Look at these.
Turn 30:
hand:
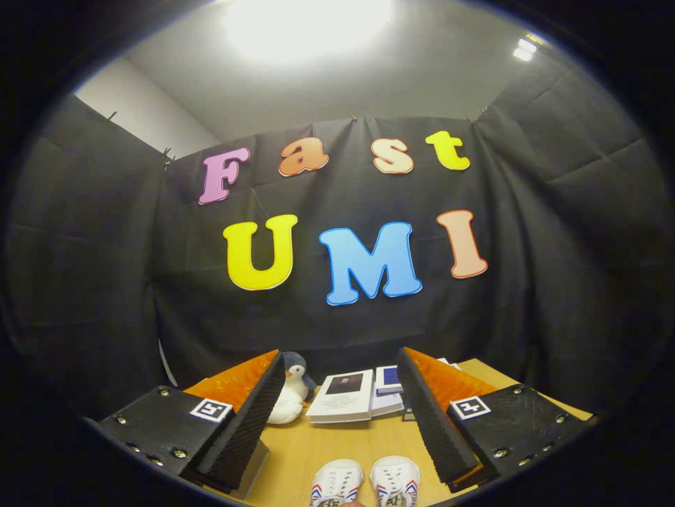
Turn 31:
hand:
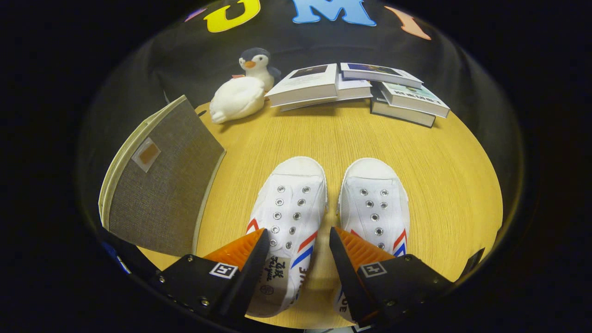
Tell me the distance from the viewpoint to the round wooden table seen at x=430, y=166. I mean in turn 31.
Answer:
Approximately 191 mm.
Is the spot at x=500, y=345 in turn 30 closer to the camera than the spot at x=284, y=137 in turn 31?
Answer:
No.
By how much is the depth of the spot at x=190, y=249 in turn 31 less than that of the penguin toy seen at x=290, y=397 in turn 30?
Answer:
317 mm.
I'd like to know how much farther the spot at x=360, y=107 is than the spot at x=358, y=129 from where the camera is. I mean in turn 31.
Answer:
Approximately 45 mm.
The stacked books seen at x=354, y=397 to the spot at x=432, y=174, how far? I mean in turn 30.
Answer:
Approximately 1007 mm.
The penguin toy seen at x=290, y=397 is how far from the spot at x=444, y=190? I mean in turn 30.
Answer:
Approximately 1034 mm.
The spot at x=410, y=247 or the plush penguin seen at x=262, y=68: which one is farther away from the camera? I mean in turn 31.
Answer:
The plush penguin seen at x=262, y=68.
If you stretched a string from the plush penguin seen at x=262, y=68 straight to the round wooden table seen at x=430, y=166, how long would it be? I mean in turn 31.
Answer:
Approximately 519 mm.
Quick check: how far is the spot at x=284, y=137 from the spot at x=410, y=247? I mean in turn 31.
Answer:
Approximately 304 mm.
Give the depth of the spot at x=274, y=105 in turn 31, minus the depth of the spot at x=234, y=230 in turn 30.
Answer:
-605 mm.
